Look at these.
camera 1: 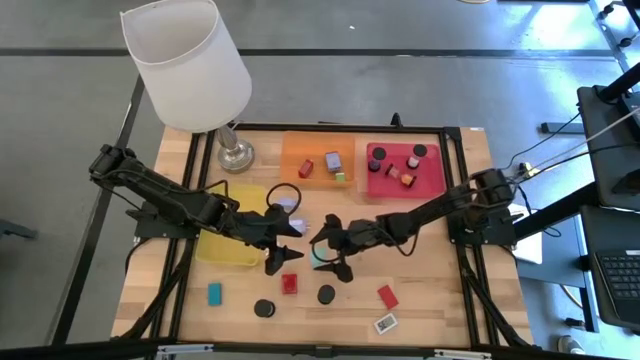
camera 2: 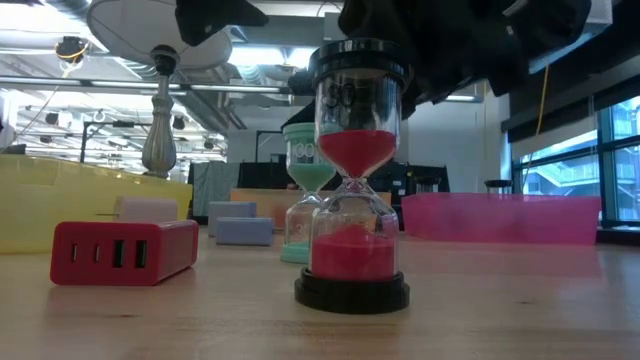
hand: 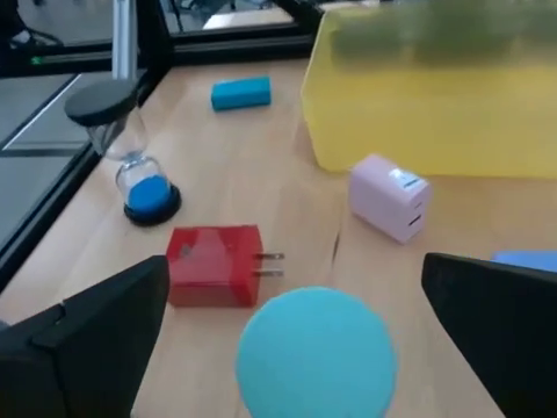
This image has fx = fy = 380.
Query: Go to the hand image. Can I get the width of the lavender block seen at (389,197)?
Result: It's about 0.051 meters across.
